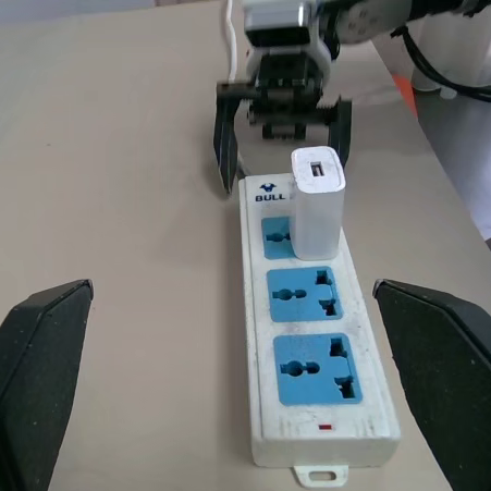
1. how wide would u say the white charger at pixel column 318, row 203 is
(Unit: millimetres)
Approximately 24 millimetres
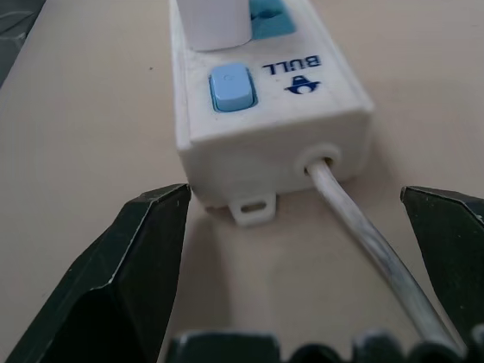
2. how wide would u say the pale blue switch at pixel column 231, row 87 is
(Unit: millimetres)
Approximately 13 millimetres
